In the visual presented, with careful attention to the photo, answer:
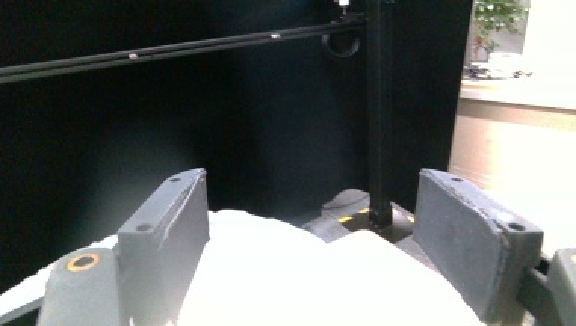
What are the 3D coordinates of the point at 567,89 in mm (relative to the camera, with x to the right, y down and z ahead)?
(1062, -278, 1263)

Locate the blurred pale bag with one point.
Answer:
(288, 289)

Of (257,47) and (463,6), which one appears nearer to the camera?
(463,6)

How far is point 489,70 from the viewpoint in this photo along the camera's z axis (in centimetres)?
162.7

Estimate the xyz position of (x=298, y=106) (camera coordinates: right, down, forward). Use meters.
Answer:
(0.049, -0.261, 1.524)

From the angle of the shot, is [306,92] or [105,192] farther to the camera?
[306,92]

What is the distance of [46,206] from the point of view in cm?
109.3

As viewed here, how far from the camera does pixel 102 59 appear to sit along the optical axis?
105.5 centimetres

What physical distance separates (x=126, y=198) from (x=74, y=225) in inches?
7.59

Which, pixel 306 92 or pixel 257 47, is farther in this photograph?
pixel 306 92

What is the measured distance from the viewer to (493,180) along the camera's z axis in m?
1.569

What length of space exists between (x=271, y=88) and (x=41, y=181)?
911 millimetres

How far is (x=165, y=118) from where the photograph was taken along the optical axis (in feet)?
4.007

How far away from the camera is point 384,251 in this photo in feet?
2.069

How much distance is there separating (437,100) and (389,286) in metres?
0.995

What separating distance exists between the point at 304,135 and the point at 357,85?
387 millimetres

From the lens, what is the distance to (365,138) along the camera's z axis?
71.60 inches

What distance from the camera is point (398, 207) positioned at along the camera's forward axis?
1771mm
